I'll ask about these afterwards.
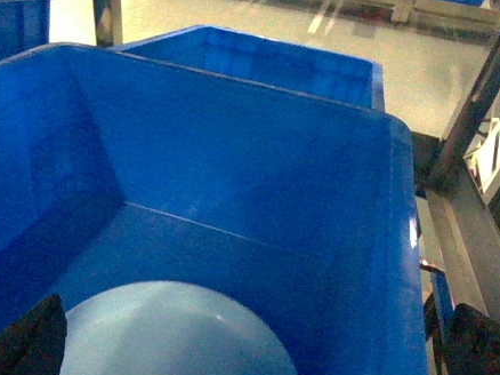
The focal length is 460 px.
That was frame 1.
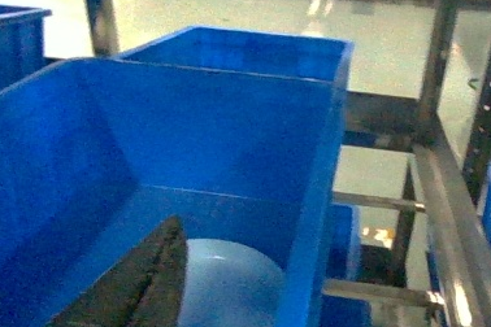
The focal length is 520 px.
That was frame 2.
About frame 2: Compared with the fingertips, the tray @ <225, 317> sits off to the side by 0.086 meters to the left.
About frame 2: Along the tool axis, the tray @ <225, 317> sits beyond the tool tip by 0.236 meters.
